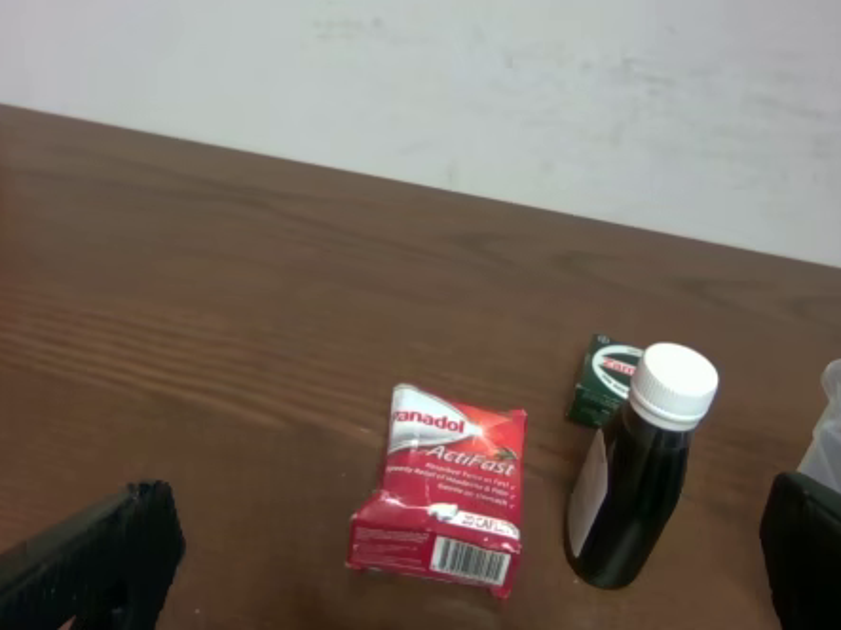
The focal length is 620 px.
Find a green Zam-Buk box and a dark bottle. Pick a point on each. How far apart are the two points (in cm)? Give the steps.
Green Zam-Buk box: pixel (610, 363), depth ≈ 37.3 cm
Dark bottle: pixel (631, 477), depth ≈ 24.0 cm
Offset in the image plane ≈ 3.8 cm
Depth offset = 37.3 - 24.0 = 13.3 cm
Total distance = sqrt(offset in the image plane^2 + depth offset^2) = sqrt(3.8^2 + 13.3^2) = 13.8 cm
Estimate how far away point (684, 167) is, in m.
0.580
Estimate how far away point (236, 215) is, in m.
0.515
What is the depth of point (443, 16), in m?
0.538
